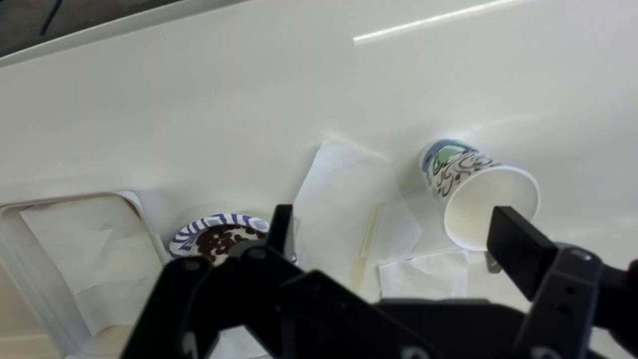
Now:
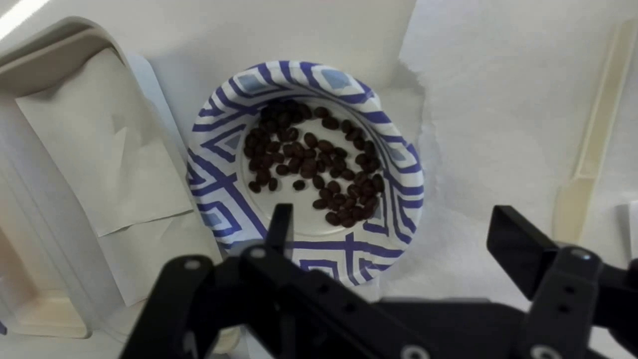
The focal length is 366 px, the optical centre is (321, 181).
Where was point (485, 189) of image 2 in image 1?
[324, 260]
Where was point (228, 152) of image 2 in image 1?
[188, 246]
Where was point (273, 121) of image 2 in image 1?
[218, 229]
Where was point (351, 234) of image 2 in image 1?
hidden
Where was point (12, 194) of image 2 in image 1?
[13, 276]
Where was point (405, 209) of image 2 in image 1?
hidden
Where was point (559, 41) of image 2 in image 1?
[354, 206]
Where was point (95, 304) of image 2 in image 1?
[73, 339]
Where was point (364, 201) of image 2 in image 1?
hidden
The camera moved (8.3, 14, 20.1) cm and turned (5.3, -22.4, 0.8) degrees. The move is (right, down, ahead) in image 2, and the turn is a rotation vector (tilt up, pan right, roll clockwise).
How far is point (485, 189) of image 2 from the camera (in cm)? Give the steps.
Same point in image 1: (324, 260)
Lens distortion: small
Corrected for the turn = (324, 260) rotated by (-5.3, 22.4, -0.8) degrees = (479, 304)
Disparity in y = 304 − 189 = 115 px
Pixels from centre = 304 − 181 = 123 px
Depth = (focal length × move down − pixels from centre × move ahead) ÷ disparity = (366 × 14 − 123 × 20.1) ÷ 115 = (5124 − 2472.3) ÷ 115 = 2651.7 ÷ 115 = 23.1 cm
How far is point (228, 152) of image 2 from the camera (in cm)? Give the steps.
Same point in image 1: (188, 246)
Lens distortion: small
Corrected for the turn = (188, 246) rotated by (-5.3, 22.4, -0.8) degrees = (337, 278)
Disparity in y = 278 − 152 = 126 px
Pixels from centre = 278 − 181 = 97 px
Depth = (focal length × move down − pixels from centre × move ahead) ÷ disparity = (366 × 14 − 97 × 20.1) ÷ 126 = (5124 − 1949.7) ÷ 126 = 3174.3 ÷ 126 = 25.2 cm
